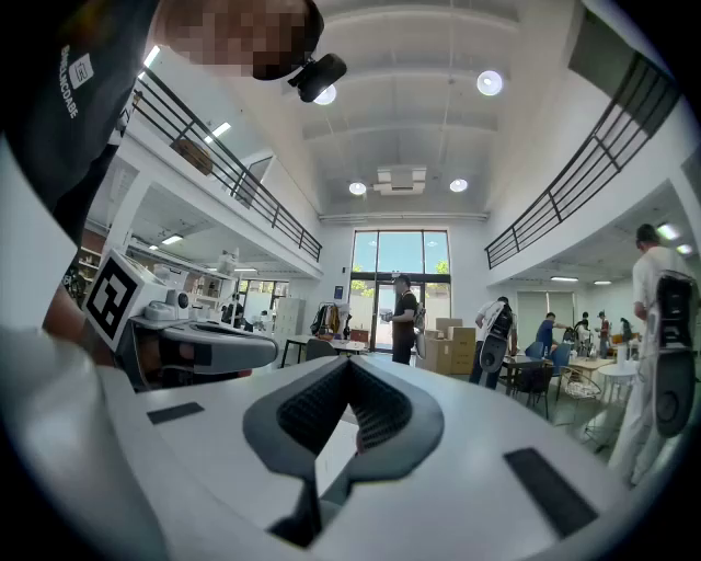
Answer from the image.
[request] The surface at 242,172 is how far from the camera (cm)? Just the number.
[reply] 290.8
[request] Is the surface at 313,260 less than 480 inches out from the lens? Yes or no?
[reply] yes
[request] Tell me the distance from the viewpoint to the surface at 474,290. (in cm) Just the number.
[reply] 462.9
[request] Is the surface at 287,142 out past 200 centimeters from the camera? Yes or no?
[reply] yes
